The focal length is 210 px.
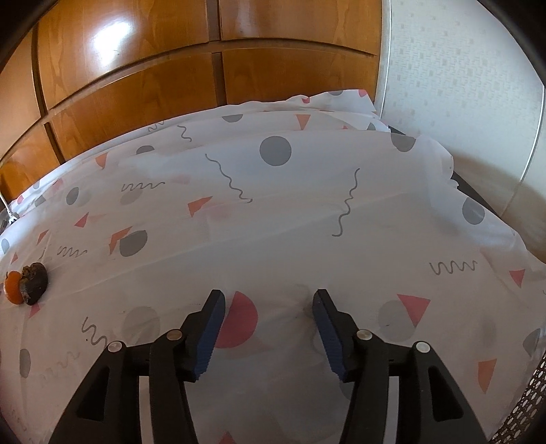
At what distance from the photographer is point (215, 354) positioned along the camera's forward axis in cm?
10.1

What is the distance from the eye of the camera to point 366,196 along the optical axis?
0.584 feet

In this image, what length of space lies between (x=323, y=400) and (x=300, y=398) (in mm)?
12

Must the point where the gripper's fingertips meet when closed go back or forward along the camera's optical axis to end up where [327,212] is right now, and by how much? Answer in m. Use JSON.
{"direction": "forward", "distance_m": 0.039}

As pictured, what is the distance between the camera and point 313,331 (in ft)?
0.358

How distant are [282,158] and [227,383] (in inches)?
7.43

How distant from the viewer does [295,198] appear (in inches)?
7.14

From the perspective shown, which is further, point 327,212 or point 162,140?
point 162,140

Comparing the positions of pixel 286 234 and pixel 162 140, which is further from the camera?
pixel 162 140

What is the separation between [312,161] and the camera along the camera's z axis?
0.624 ft

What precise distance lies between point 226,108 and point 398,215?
342 mm

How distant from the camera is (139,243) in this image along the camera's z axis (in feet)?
0.510

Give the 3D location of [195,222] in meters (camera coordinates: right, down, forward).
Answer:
(-0.062, -0.014, 0.169)

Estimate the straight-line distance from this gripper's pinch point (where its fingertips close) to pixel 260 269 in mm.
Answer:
19

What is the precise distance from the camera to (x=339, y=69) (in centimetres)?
33.5

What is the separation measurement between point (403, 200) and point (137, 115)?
0.449m

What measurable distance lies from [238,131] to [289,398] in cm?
28.5

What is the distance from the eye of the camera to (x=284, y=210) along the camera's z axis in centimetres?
17.2

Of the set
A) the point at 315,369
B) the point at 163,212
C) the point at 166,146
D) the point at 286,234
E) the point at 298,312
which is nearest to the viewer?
the point at 315,369

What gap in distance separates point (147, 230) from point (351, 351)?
0.178 m

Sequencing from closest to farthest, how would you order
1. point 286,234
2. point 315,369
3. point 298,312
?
point 315,369 → point 298,312 → point 286,234

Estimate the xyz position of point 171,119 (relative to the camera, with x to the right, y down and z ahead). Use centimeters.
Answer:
(-18.5, -22.7, 32.1)

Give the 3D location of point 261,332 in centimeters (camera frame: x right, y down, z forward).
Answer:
(-0.4, 5.3, 11.0)

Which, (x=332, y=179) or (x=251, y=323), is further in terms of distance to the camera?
(x=332, y=179)

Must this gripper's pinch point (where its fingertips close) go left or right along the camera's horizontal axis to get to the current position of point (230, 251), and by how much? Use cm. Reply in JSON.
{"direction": "left", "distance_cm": 2.8}

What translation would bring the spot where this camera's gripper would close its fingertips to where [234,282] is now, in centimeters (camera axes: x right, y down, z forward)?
(-2.3, -0.8, 0.3)

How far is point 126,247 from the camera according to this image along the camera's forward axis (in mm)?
153
